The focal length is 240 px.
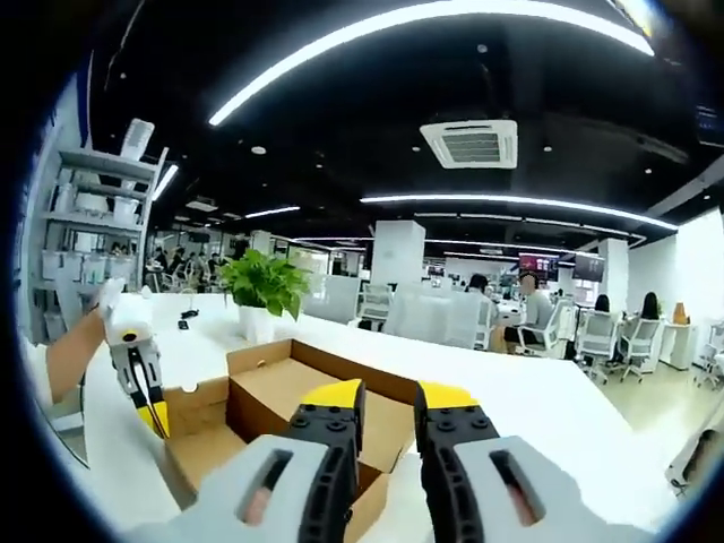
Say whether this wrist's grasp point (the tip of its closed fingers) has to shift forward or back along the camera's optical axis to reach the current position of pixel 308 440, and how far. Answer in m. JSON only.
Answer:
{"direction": "back", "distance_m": 0.067}

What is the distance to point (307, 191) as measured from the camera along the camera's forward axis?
13.420 feet

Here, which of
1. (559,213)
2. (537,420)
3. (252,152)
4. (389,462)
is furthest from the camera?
(559,213)

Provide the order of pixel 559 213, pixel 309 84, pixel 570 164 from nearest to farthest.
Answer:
pixel 309 84, pixel 570 164, pixel 559 213

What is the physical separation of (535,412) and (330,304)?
176.9 centimetres

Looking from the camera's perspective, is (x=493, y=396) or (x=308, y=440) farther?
(x=493, y=396)

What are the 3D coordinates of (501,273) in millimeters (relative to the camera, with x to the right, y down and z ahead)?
(2299, -47, 4184)

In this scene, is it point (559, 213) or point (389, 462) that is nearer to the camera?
point (389, 462)

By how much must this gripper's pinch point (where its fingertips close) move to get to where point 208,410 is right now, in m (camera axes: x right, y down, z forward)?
(-0.281, 0.154, 0.125)

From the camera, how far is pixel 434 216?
4661 mm

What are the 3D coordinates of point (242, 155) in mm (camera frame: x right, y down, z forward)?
(-2105, -1816, 2815)

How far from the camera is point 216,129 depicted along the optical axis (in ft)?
6.885

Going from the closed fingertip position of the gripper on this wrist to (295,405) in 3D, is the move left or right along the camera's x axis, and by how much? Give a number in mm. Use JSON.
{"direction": "left", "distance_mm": 127}

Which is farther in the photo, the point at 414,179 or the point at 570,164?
the point at 414,179

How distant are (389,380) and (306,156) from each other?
3.392 meters

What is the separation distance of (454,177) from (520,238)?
2.575 m

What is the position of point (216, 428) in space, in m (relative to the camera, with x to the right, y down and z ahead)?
(-0.270, 0.249, 0.257)

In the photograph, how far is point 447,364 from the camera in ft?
2.499

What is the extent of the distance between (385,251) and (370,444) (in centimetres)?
466.3

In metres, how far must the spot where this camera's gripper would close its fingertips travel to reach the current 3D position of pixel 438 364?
0.695

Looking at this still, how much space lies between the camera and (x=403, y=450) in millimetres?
204

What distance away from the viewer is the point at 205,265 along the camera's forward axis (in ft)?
14.395

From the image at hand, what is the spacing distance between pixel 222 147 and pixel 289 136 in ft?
3.831

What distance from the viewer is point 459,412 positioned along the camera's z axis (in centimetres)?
7.9

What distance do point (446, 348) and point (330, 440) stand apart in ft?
3.196

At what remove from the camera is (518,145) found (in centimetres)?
207.2

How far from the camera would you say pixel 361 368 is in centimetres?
36.6
